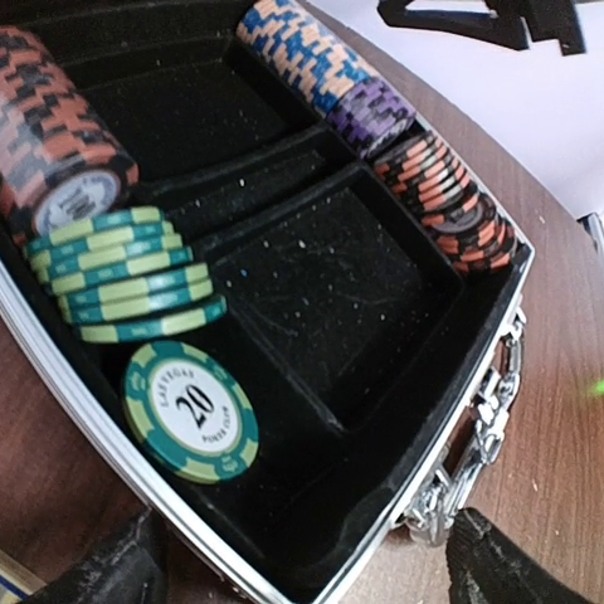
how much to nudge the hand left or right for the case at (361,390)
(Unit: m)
0.018 m to the right.
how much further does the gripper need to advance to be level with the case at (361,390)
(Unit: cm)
5.8 cm.
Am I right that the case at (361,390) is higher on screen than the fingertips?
Yes.
